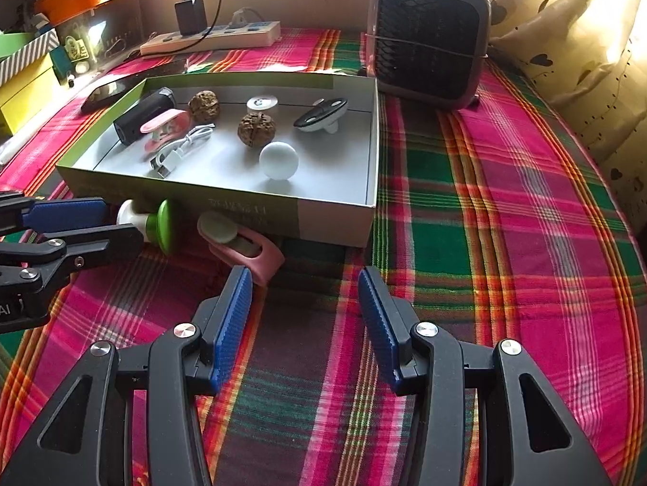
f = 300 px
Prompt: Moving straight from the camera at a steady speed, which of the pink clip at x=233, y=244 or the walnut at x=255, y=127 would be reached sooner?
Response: the pink clip

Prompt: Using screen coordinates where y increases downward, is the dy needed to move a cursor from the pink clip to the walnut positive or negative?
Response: negative

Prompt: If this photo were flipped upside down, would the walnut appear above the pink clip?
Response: no

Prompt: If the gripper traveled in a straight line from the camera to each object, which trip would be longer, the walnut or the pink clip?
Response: the walnut

